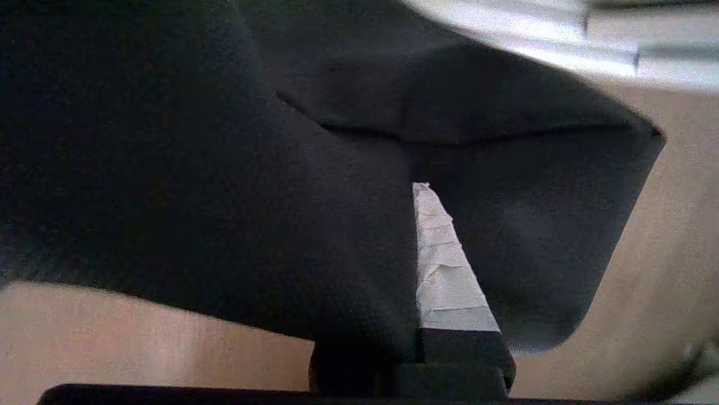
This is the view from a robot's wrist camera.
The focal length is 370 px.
Estimate the camera's range to the surface at (658, 173). [cm]
Answer: 97.9
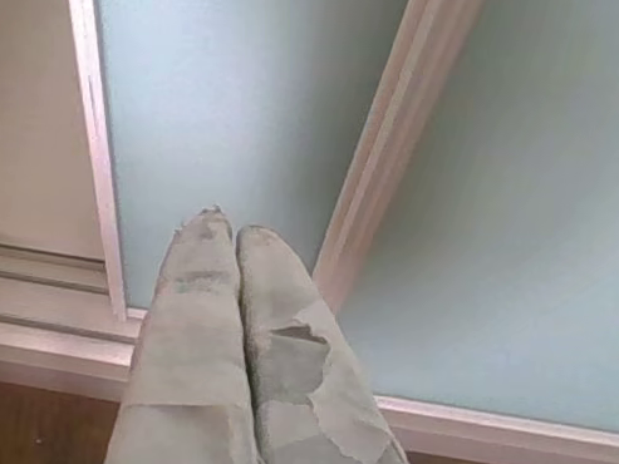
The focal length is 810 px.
Estimate the camera's range to the door at (227, 23). [cm]
Answer: 35.0
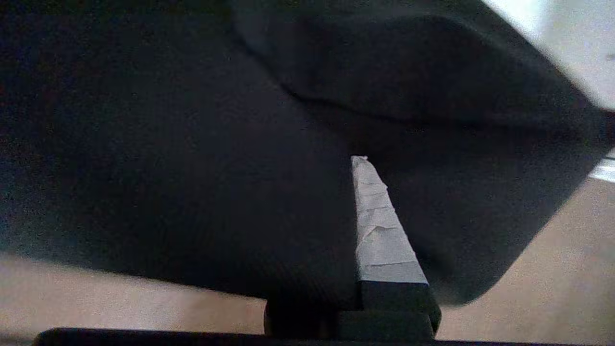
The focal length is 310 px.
Estimate the camera's range to the surface at (153, 310). [cm]
Answer: 40.1
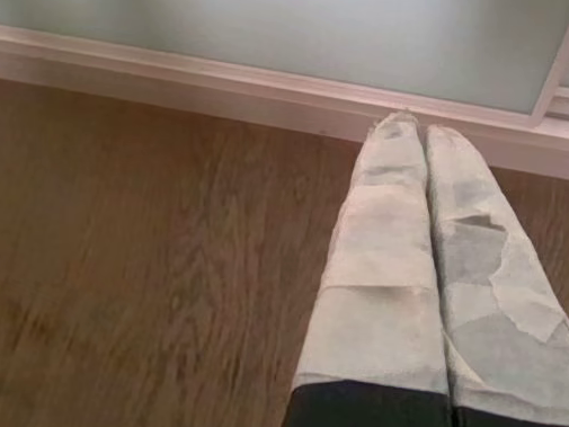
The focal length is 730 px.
Estimate the camera's range to the surface at (197, 356). [cm]
Answer: 70.3
